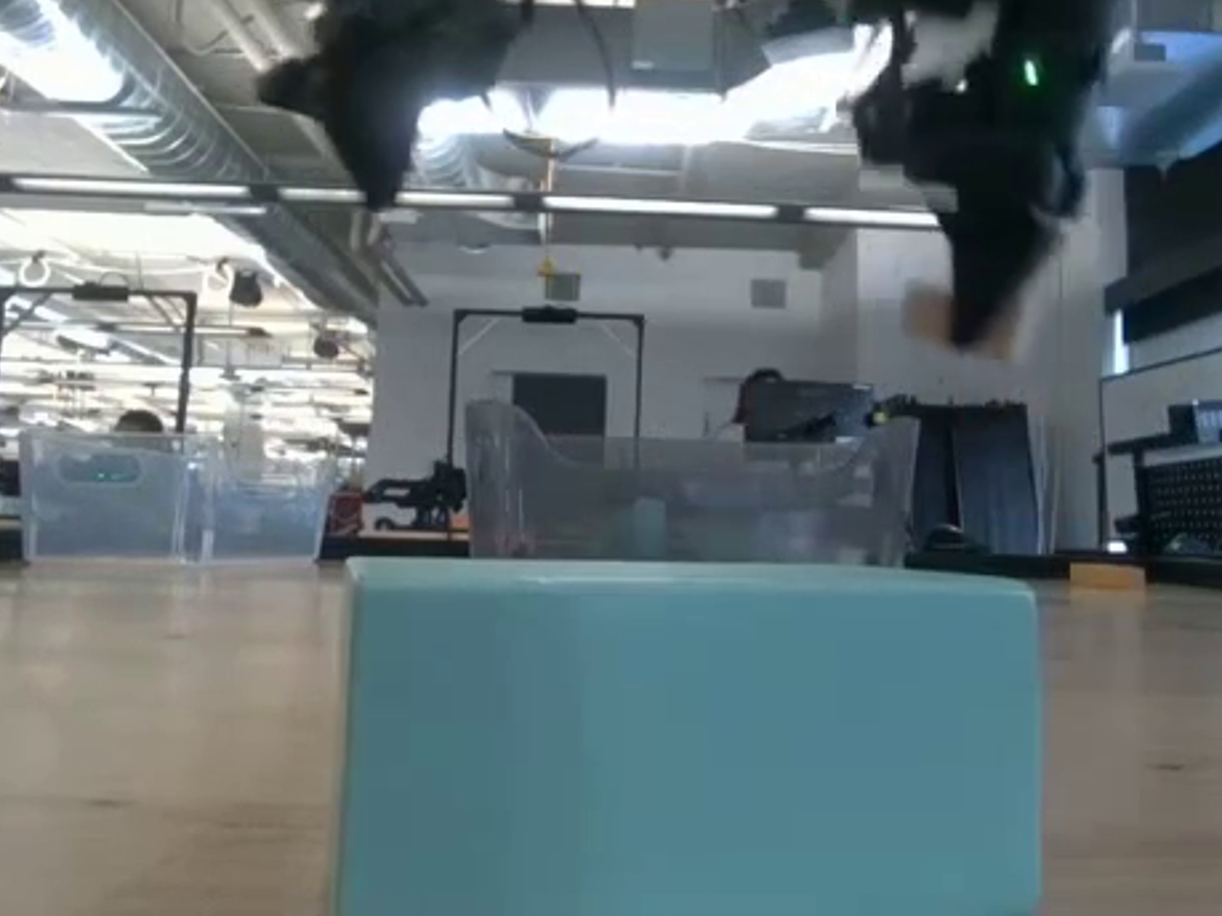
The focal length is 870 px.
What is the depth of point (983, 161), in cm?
36.7
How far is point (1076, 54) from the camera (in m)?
0.403
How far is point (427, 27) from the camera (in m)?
0.460
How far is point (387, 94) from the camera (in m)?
0.480
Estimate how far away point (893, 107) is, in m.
0.431
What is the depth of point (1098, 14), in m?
0.399
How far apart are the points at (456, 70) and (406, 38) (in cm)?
7.7
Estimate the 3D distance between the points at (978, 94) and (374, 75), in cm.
31.1
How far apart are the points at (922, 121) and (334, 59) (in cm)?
32.6
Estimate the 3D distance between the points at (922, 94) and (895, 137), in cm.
2.5
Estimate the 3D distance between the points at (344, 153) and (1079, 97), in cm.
38.3
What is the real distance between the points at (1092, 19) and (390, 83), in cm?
35.4
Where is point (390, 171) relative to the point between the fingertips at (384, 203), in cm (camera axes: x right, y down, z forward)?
0.6, -1.5, -1.3
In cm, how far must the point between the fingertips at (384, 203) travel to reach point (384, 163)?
2.4
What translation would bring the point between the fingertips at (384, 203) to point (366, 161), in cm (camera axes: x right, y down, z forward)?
-1.1, -2.5, 0.0
